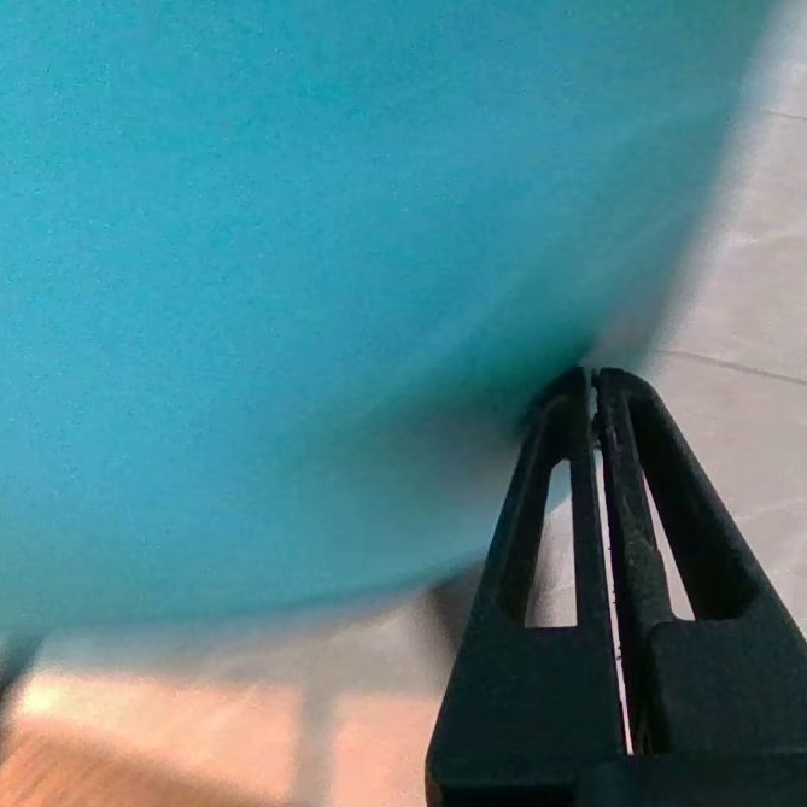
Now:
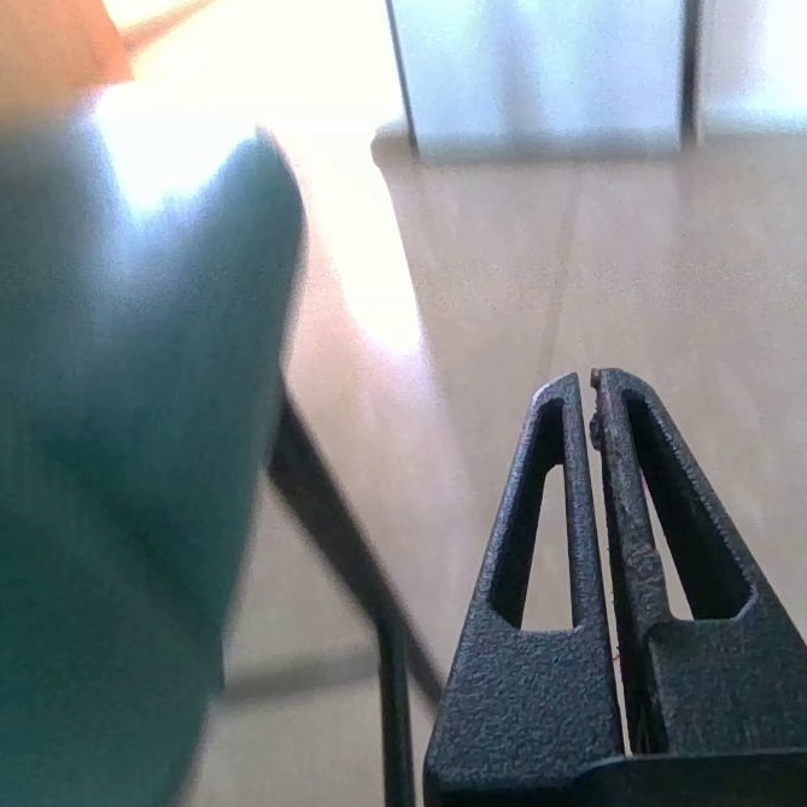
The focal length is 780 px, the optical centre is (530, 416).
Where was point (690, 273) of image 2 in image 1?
out of view
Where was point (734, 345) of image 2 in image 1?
out of view
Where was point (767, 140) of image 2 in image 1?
out of view
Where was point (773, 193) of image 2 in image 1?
out of view
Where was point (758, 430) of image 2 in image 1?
out of view
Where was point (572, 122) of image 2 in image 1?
out of view
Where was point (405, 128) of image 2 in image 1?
out of view
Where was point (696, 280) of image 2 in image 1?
out of view
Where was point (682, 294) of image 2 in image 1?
out of view
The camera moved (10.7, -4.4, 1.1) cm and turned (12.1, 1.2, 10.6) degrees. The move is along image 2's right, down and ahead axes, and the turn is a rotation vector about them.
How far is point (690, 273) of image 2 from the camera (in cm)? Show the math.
Match in image 1: out of view, so can't triangulate
Depth by eye ~ 129.6 cm
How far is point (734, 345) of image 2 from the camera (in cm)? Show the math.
Match in image 1: out of view, so can't triangulate
Depth by eye ~ 115.2 cm
